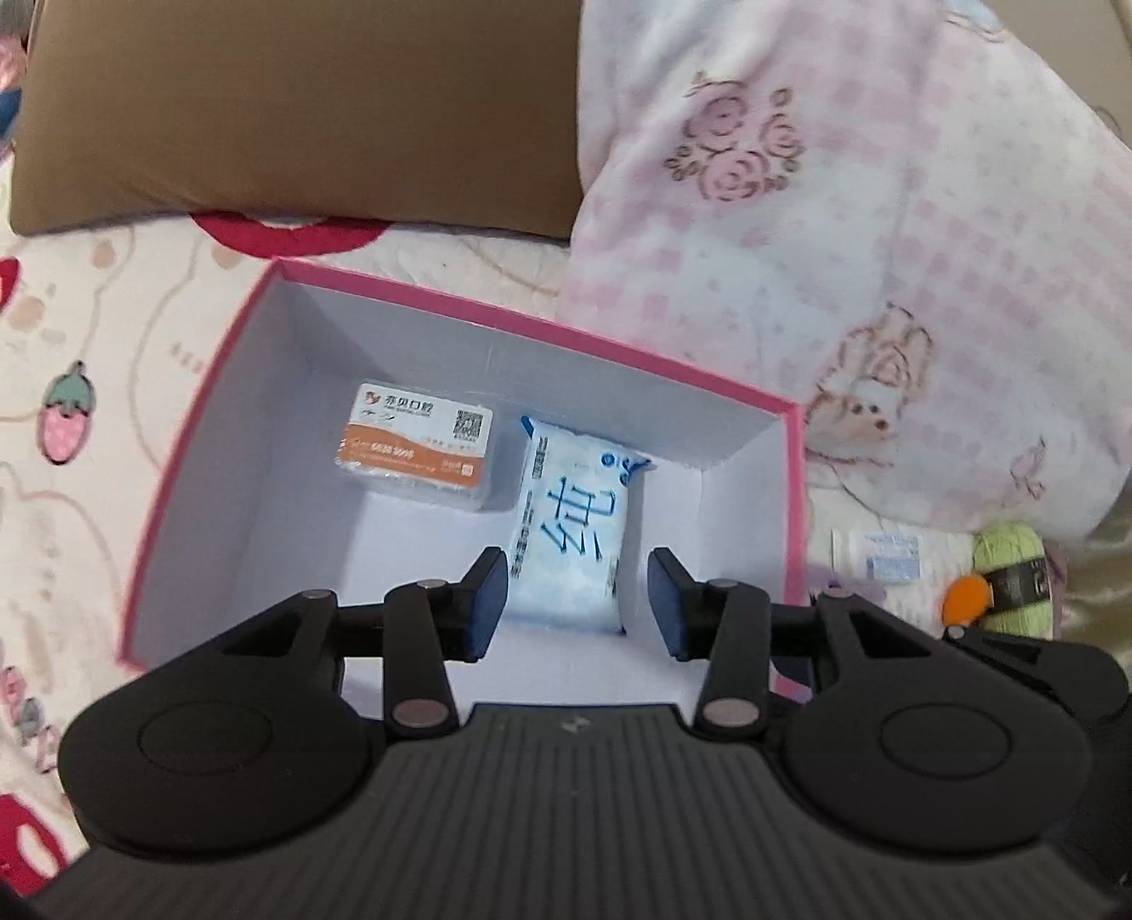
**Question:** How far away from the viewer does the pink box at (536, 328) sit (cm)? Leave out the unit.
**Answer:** 25.1

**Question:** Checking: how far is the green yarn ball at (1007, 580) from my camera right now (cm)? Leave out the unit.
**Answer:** 34.6

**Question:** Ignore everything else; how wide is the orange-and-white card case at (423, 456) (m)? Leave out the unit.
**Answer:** 0.053

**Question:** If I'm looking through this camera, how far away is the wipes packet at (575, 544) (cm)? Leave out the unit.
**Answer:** 29.0

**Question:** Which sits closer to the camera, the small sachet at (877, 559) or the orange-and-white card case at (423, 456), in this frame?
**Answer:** orange-and-white card case

